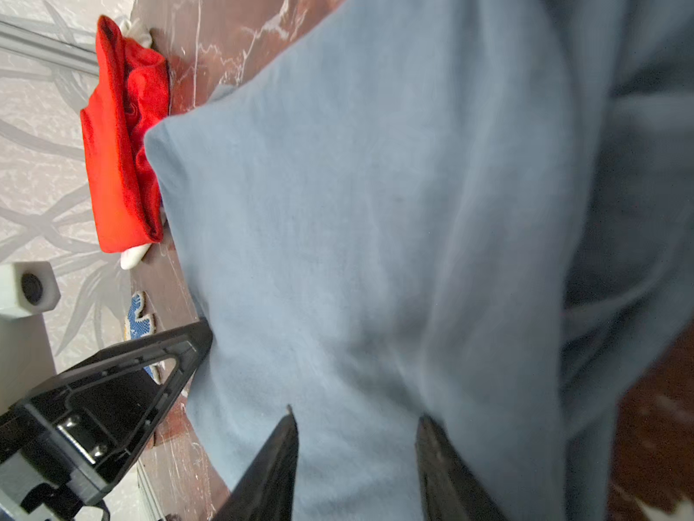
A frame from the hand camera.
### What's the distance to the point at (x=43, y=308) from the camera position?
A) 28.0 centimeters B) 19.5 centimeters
B

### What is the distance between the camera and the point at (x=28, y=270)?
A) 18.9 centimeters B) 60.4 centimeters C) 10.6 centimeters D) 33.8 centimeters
A

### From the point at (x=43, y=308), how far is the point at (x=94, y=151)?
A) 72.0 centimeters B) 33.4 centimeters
B

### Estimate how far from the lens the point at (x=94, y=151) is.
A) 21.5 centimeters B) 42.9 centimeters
B

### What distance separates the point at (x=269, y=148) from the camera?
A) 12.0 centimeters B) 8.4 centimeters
A

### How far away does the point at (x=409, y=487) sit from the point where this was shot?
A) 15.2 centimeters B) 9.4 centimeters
B

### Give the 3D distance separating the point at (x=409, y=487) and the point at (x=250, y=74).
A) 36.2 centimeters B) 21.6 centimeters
B

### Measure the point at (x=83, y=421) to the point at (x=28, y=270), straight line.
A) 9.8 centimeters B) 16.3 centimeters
A

